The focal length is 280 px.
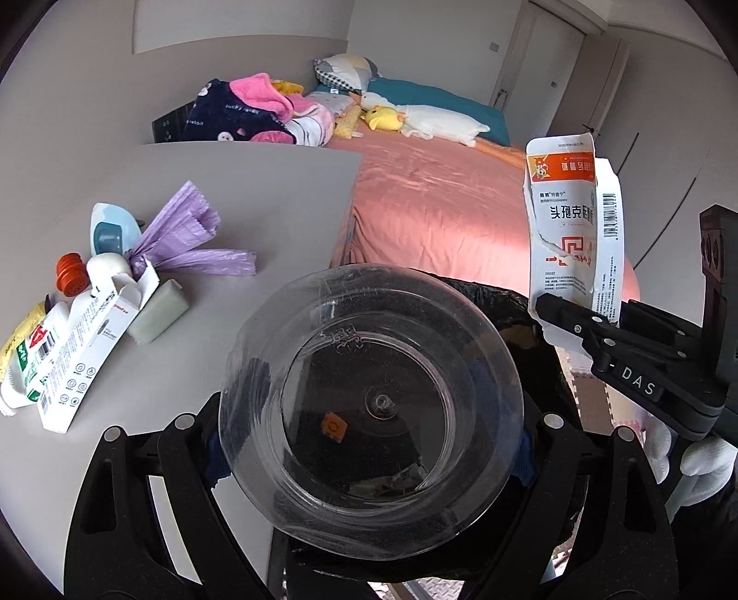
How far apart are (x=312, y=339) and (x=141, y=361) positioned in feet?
0.587

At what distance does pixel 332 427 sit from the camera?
83 mm

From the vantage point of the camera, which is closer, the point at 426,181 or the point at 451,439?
the point at 451,439

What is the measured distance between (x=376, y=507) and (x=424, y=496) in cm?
1.5

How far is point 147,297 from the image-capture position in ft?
0.524

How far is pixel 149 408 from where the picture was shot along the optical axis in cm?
14.5

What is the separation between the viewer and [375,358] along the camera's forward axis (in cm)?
9.4

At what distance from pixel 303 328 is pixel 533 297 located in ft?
0.520

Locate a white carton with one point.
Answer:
[88,351]

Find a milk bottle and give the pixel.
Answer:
(28, 360)

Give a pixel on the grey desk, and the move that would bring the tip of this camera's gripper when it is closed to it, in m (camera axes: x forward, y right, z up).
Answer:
(258, 194), offset (0.186, -0.138, 0.158)

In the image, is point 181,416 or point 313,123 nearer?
point 181,416

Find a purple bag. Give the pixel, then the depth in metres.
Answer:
(185, 240), 0.171 metres

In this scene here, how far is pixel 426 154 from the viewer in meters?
1.189

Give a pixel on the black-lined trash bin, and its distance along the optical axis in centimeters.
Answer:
(512, 332), 42.1 centimeters

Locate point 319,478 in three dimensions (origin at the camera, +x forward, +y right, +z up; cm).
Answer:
(7.5, -1.6, -5.8)

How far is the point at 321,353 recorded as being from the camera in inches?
3.64

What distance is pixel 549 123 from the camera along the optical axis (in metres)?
2.894

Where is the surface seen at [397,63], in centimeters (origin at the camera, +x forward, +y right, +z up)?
(205.7, 25.7, 221.9)

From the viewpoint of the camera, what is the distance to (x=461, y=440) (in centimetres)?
8.1

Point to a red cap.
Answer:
(72,272)

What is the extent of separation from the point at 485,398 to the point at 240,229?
0.276 metres
